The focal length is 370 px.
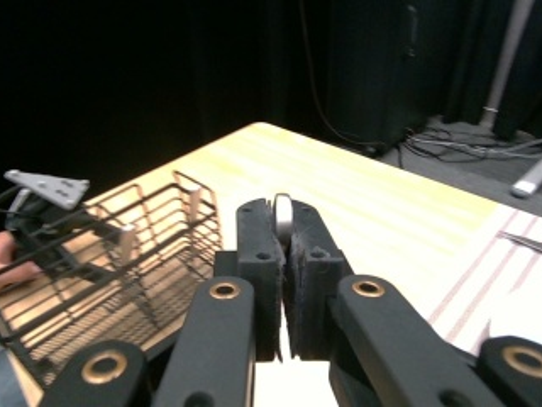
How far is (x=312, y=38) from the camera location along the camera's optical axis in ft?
5.515

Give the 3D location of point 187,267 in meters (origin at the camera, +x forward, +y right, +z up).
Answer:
(0.459, -0.106, -0.080)

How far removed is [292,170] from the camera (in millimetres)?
647

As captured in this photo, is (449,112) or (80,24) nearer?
(80,24)

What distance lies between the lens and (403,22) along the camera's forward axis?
4.926ft

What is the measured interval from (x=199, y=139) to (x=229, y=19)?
0.526m

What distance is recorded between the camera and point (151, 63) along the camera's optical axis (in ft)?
4.485

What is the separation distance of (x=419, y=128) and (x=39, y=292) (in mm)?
2042

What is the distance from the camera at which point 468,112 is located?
2.148 meters

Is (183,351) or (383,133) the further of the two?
(383,133)

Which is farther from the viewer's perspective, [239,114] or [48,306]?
[239,114]

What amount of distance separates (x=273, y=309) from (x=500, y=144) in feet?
7.391

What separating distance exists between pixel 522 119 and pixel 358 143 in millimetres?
851

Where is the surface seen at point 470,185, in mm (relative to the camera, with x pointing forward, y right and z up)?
(1712, 886, 80)

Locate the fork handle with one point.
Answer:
(280, 209)

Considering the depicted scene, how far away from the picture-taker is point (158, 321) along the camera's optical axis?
39.7 cm

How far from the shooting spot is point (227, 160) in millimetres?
687

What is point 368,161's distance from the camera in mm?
654
